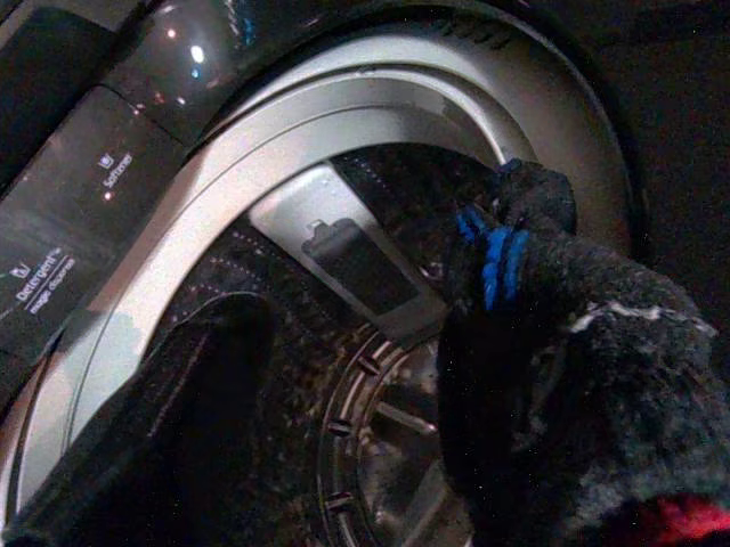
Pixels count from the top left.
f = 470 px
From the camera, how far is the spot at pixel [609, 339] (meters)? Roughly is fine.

About 0.06m.

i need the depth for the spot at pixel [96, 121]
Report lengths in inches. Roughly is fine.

About 10in.

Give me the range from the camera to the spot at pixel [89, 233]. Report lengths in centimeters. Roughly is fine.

About 24cm.

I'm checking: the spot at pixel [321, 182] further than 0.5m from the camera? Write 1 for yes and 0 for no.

0

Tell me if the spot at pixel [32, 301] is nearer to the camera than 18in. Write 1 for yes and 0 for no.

1

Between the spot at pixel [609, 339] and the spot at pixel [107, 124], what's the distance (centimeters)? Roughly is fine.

About 31cm.

